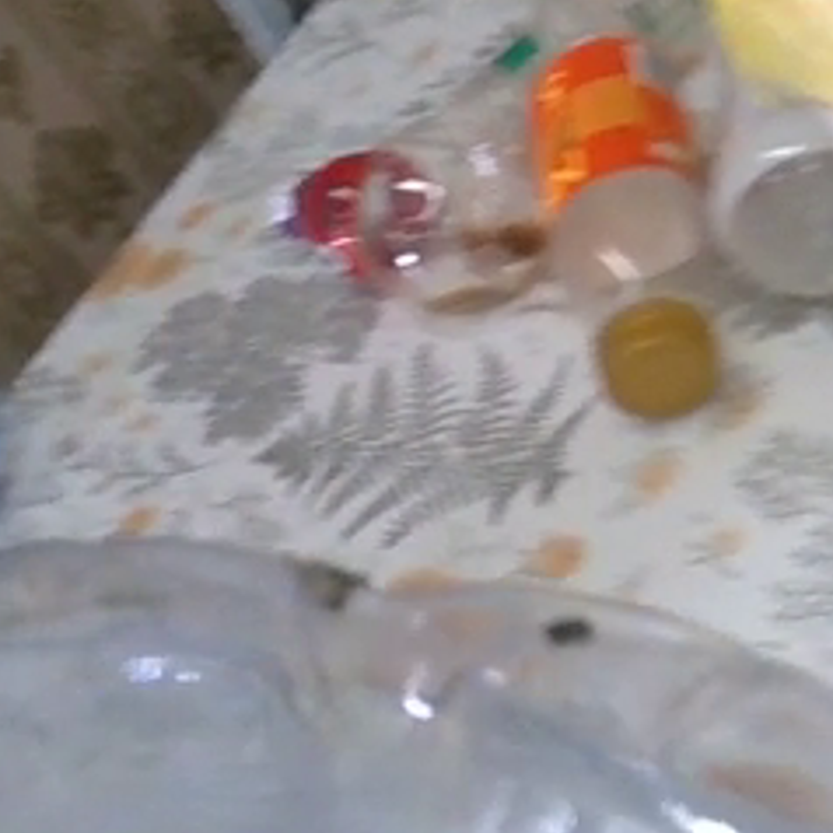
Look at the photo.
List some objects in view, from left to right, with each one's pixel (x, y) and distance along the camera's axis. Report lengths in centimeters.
- bottle with red label: [446, 215], 58.1 cm
- bottle with orange label: [614, 155], 47.6 cm
- yellow bottle cap: [659, 358], 44.6 cm

